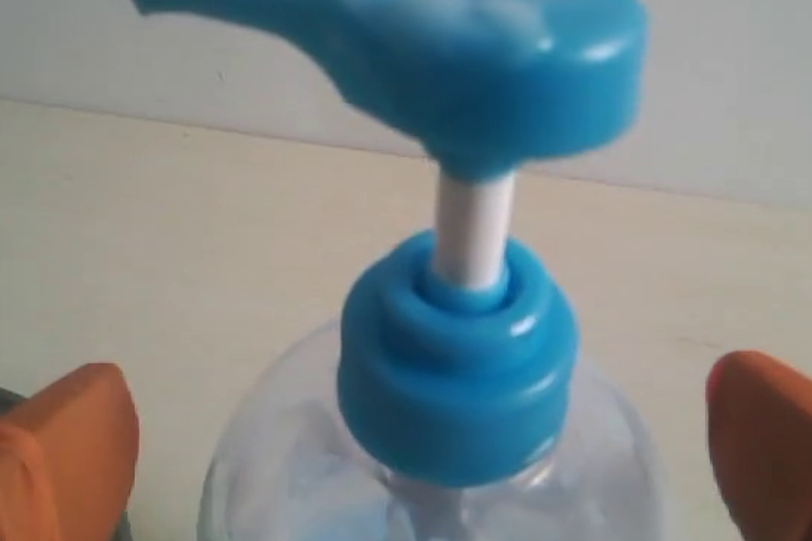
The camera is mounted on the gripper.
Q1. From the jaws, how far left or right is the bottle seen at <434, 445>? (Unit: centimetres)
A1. 0.1 cm right

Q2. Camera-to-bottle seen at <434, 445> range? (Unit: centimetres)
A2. Around 9.8 cm

